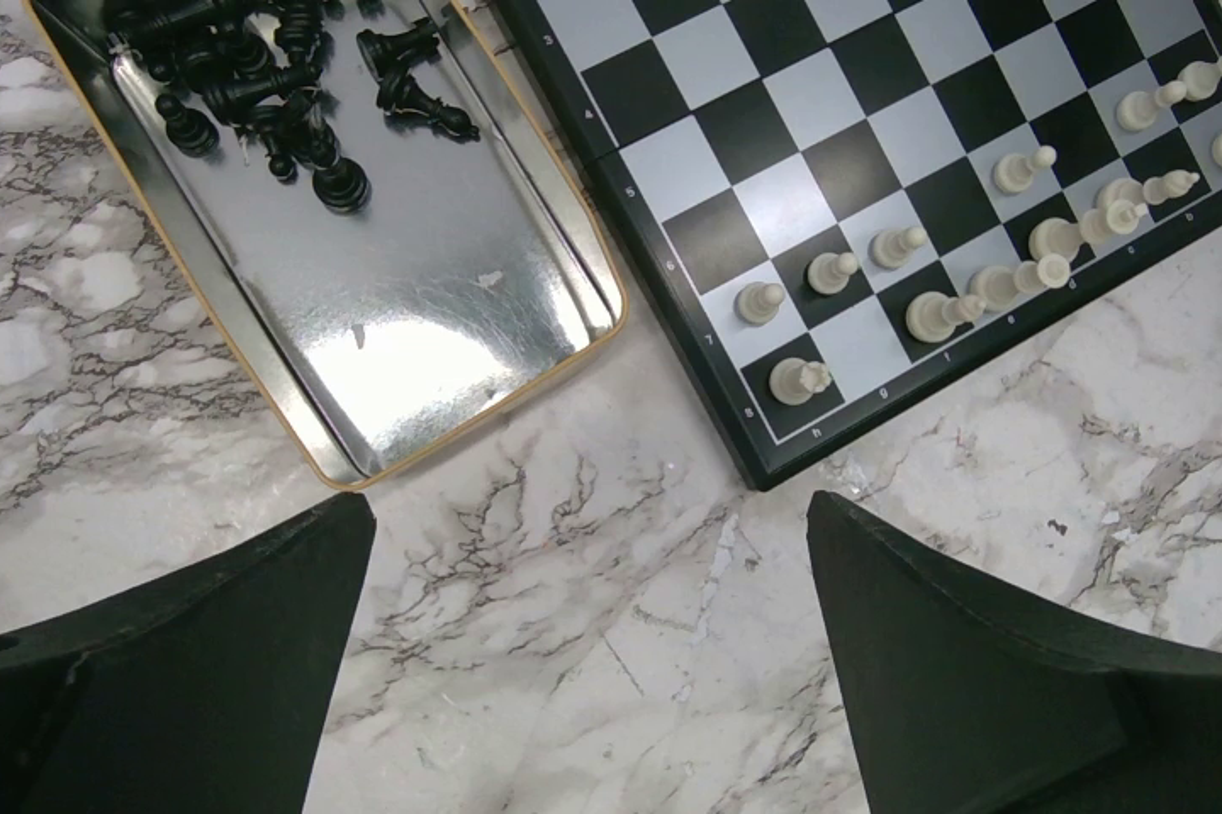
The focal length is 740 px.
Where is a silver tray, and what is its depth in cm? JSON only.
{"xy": [397, 312], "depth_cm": 27.9}
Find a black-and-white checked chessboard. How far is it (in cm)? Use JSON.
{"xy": [788, 126], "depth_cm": 28.7}
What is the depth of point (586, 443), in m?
0.291
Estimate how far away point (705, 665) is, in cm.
29.5
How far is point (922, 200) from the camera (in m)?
0.293
